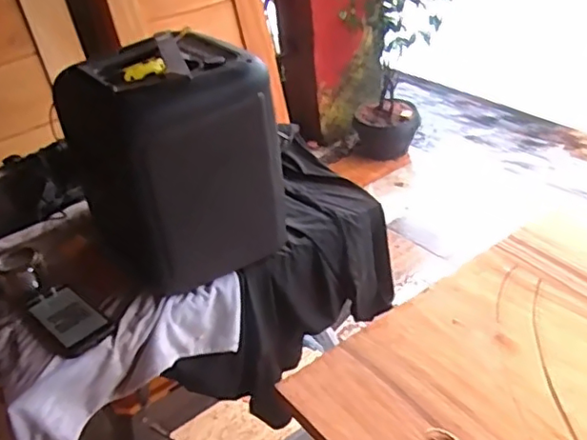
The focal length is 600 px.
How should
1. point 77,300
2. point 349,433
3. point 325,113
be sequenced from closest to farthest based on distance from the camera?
point 349,433
point 77,300
point 325,113

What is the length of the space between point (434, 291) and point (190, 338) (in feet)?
1.224

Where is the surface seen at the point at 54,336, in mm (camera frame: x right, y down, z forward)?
(-340, 166, 852)

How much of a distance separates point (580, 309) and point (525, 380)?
15.8cm

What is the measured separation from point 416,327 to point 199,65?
463 millimetres

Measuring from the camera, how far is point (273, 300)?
999 millimetres

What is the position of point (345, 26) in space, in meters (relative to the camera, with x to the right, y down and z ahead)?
(0.240, -0.897, 2.763)

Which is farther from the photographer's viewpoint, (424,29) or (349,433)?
(424,29)

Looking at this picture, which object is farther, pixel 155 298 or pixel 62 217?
pixel 62 217

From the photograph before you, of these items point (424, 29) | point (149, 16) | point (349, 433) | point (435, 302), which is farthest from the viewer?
point (424, 29)

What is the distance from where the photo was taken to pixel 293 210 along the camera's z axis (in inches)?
42.60

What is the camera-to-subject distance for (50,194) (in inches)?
43.65

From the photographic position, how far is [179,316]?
0.896 meters

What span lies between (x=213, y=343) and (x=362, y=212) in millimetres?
350

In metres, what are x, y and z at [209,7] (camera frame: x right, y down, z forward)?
(-0.297, -0.751, 2.107)

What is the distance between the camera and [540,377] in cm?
70.9

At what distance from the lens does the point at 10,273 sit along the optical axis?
913mm

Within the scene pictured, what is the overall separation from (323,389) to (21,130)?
4.785 ft

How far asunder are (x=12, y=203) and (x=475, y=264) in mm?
902

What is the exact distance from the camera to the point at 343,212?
41.52 inches

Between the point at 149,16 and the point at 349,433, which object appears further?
the point at 149,16

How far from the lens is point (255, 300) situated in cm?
98.0

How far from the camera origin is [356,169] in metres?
2.892
